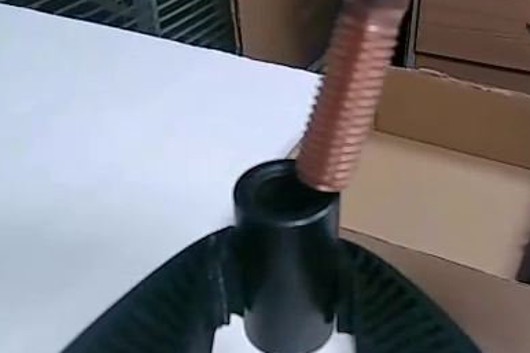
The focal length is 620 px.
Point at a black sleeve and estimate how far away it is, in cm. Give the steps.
Pixel: (283, 242)
Opposite edges: (239, 260), (336, 256)
Size in the image = sqrt((336 - 239)^2 + (260 - 256)^2) = 97 px
True size ≈ 1.9 cm
Depth = focal length * true size / size in the image = 620 * 1.9 / 97 = 12.1 cm
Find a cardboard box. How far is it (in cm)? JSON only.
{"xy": [459, 283], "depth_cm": 26.5}
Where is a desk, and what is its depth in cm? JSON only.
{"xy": [21, 133], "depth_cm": 42.1}
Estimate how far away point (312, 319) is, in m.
0.128
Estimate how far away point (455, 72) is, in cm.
122.4
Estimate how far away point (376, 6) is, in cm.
8.9
